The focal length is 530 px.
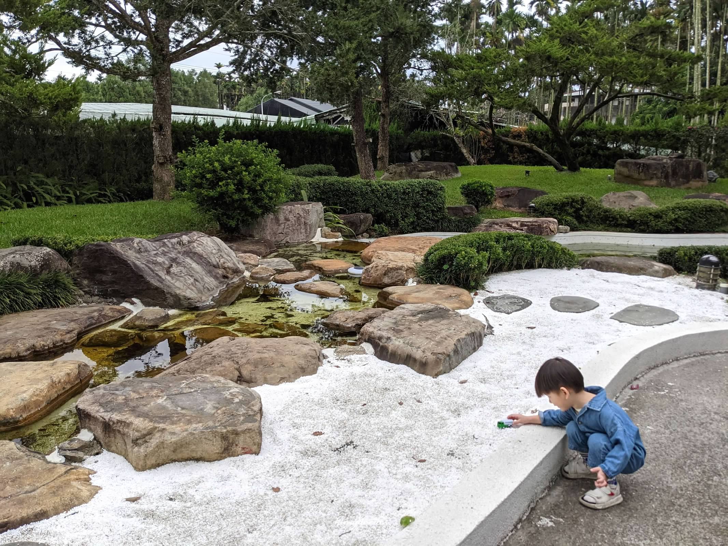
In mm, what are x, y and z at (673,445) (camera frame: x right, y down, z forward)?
(1848, 1030, 3193)

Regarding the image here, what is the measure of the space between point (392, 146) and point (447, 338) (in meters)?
21.0

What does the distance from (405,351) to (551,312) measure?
2.05 m

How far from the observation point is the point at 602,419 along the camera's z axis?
2.76 metres

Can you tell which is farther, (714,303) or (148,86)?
(148,86)

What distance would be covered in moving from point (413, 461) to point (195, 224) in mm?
8375

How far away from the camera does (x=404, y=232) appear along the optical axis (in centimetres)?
1140

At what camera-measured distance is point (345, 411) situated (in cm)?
355

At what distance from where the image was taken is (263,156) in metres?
9.45

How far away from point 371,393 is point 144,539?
1.80 meters

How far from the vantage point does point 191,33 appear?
13258 millimetres

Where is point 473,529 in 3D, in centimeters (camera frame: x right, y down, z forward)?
(47, 109, 228)

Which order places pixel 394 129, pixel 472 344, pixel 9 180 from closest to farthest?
1. pixel 472 344
2. pixel 9 180
3. pixel 394 129

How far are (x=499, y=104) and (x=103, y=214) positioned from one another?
35.7ft

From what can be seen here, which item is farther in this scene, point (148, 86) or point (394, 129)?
point (148, 86)

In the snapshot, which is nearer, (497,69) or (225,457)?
(225,457)

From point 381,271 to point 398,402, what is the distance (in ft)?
11.7

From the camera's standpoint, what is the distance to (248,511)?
2.54m

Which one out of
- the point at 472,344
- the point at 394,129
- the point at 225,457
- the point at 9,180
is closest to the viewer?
the point at 225,457

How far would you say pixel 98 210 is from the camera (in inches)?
443

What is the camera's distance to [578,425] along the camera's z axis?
292 centimetres

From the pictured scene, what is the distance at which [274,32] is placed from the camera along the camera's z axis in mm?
13125

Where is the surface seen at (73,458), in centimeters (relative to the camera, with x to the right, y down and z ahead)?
(-163, 104, 301)
